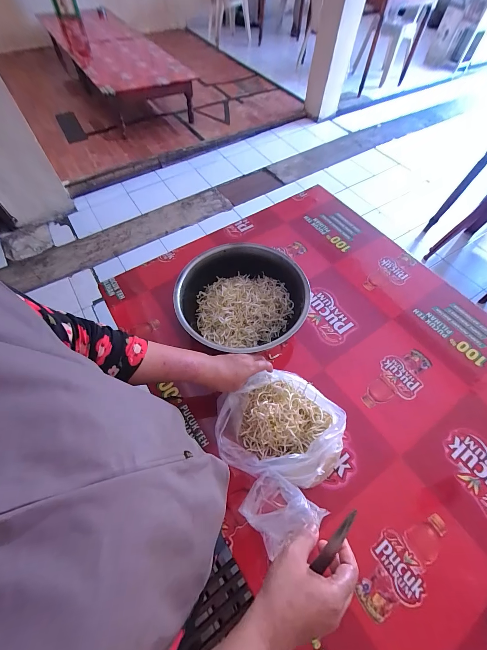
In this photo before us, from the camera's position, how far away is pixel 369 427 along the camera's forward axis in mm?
568

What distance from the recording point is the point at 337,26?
71.43 inches

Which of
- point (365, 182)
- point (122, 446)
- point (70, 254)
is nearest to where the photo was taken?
point (122, 446)

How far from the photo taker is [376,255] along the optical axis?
782 mm

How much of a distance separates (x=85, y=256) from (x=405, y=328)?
6.090 ft

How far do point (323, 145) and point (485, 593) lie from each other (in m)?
2.66

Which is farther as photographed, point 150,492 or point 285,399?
point 285,399

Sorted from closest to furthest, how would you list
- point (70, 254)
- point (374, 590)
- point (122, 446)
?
point (122, 446), point (374, 590), point (70, 254)

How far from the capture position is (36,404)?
188 mm

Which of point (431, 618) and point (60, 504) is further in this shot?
point (431, 618)

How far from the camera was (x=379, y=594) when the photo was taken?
1.454 feet

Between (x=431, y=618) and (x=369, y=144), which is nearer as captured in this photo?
(x=431, y=618)

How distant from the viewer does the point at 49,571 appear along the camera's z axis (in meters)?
0.15

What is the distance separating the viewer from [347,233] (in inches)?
32.67

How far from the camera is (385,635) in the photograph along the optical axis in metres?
0.43

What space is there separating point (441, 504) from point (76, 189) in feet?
8.47

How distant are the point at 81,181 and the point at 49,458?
8.032 ft

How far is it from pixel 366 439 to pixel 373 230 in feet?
2.02

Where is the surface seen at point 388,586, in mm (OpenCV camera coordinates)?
(236, 424, 448)

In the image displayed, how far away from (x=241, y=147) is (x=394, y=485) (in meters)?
2.49

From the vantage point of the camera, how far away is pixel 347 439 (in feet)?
1.83

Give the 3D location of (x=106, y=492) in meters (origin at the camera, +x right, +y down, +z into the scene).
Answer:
(-0.097, 0.118, 0.195)

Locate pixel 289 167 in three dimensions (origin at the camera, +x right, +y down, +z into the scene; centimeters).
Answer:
(36.1, -121.8, 209.2)
